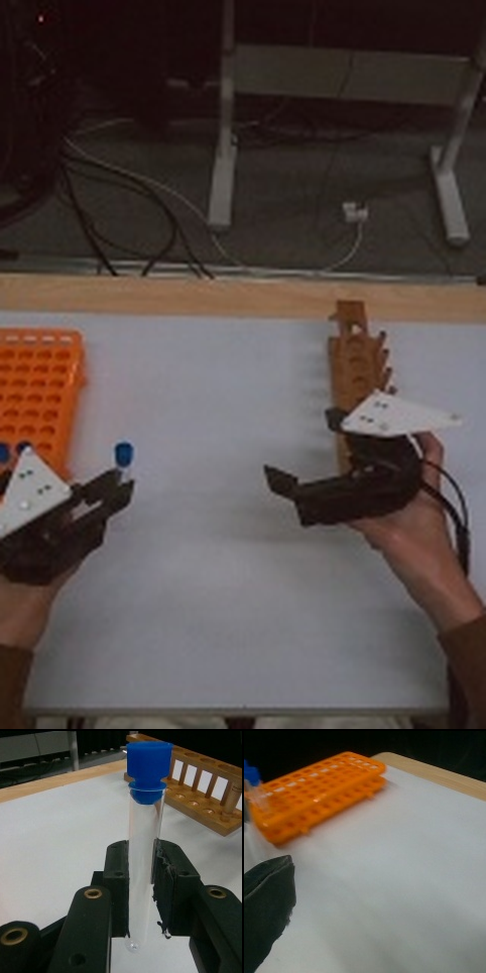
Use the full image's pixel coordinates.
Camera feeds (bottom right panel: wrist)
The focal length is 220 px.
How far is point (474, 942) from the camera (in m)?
0.210
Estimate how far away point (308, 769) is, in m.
0.416
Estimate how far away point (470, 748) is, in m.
1.350
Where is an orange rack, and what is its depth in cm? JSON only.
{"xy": [317, 786], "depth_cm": 37.0}
